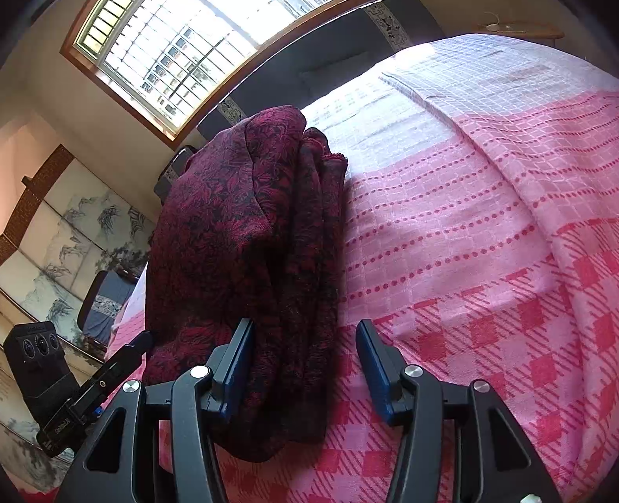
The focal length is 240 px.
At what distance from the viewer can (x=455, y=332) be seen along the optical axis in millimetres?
87

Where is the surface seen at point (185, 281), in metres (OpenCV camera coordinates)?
(-0.088, 0.020, 0.156)

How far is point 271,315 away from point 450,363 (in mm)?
85

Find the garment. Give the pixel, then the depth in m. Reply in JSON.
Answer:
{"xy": [237, 247], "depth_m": 0.120}

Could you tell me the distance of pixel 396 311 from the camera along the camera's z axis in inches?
4.44

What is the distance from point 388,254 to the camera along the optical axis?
5.42 inches

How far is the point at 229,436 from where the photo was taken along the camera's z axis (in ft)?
0.279

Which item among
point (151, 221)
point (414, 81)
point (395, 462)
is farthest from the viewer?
point (151, 221)

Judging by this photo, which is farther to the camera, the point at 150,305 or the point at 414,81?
the point at 414,81

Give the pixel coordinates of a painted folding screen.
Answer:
[52,247]

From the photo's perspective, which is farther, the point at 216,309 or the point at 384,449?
the point at 216,309

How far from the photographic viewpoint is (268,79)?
3.642 ft

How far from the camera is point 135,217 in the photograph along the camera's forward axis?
71.92 inches

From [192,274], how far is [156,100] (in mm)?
2200

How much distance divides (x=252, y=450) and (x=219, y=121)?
1651 mm

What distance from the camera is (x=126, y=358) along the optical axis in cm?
12.2

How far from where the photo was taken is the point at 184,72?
133.2 cm

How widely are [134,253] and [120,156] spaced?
2.918 ft

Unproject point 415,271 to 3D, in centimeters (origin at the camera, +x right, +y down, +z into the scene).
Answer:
(5.6, 1.0, 11.9)
